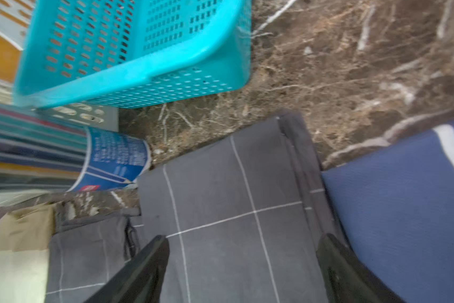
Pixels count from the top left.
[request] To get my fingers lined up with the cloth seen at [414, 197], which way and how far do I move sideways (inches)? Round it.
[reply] 5 inches right
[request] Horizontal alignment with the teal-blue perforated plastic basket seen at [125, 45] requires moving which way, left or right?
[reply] left
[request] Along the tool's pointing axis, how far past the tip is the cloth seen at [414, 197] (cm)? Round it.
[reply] 3 centimeters
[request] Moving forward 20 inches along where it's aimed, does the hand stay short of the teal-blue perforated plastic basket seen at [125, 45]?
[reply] no
